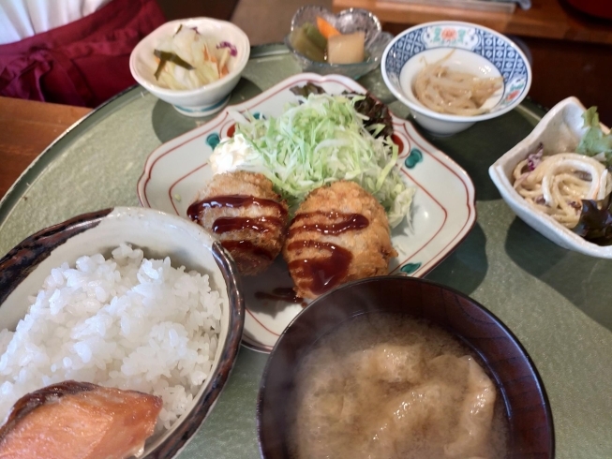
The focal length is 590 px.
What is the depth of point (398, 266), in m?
0.374
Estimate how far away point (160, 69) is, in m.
0.442
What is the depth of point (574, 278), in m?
0.373
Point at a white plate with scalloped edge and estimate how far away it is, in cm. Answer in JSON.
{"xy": [270, 287], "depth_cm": 37.3}
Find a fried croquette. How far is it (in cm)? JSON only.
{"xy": [336, 239], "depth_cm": 35.4}
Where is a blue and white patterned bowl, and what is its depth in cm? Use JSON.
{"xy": [464, 58], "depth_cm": 45.8}
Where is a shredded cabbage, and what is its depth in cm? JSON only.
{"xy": [322, 152], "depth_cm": 40.7}
